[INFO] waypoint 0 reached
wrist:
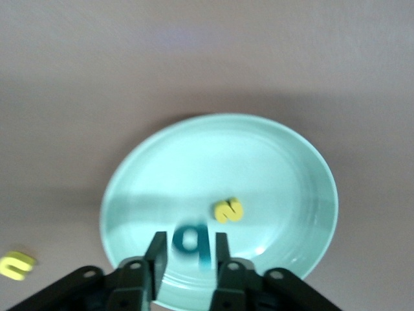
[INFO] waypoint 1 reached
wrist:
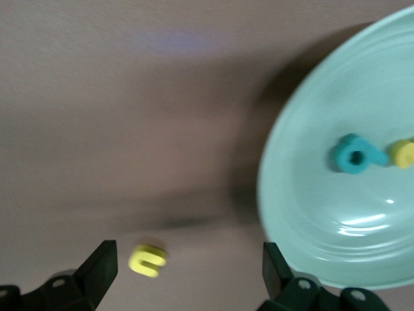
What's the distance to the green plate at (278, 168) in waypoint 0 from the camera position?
approximately 215 mm
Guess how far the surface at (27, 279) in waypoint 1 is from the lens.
approximately 203 mm
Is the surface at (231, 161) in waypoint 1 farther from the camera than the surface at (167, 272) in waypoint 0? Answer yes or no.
no
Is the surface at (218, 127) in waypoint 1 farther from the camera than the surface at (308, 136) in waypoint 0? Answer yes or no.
no
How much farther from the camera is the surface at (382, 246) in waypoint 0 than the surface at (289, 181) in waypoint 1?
97 mm
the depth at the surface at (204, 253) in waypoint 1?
approximately 204 mm
